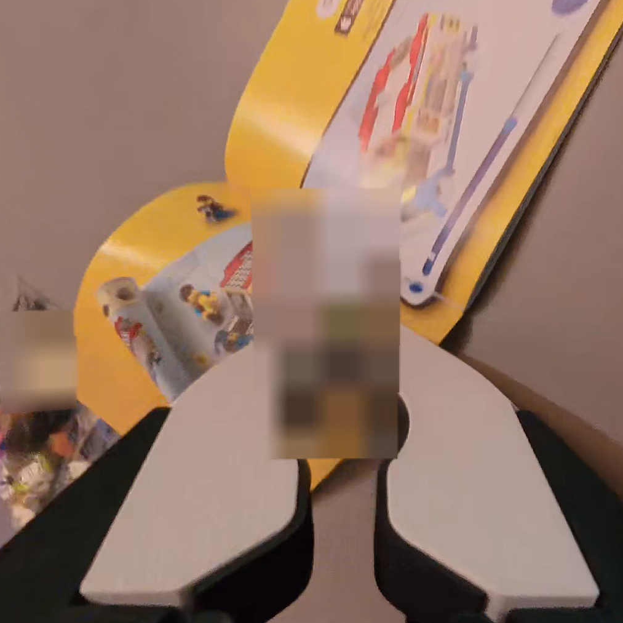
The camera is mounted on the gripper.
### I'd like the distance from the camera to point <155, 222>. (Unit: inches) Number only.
6.6

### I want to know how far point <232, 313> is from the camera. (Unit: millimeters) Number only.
153

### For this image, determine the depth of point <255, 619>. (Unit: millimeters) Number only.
69

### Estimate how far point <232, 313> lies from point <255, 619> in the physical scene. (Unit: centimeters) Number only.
9.6

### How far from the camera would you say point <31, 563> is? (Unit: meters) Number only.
0.065

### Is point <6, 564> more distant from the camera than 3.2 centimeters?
yes

